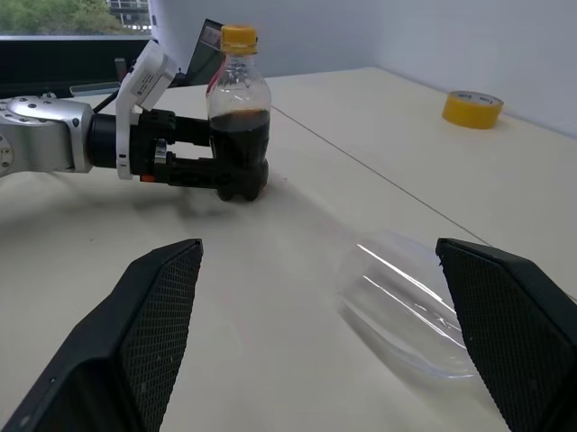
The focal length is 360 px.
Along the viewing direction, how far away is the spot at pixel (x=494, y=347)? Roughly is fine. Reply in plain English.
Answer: The distance between the lens and the spot at pixel (x=494, y=347) is 8 cm.
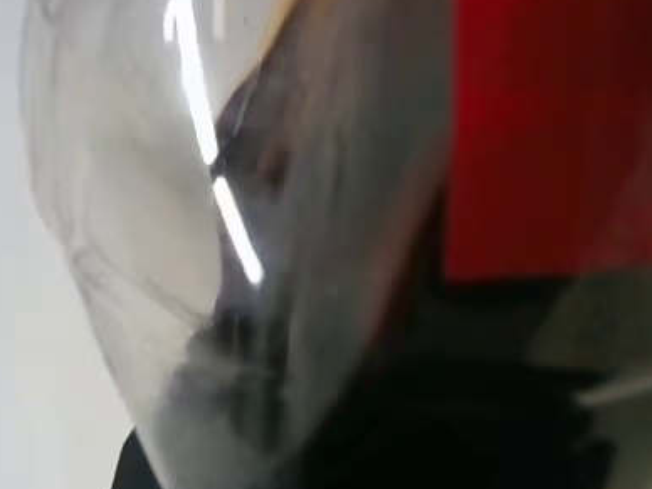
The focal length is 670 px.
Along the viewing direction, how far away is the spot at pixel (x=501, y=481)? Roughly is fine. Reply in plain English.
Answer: The distance between the lens and the spot at pixel (x=501, y=481) is 7 cm.
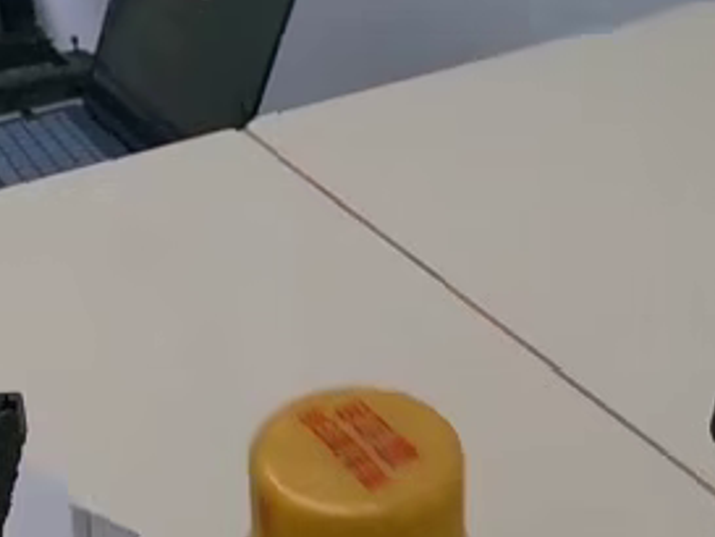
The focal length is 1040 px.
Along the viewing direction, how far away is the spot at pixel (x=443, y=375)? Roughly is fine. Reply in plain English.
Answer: The distance between the lens and the spot at pixel (x=443, y=375) is 41 cm.
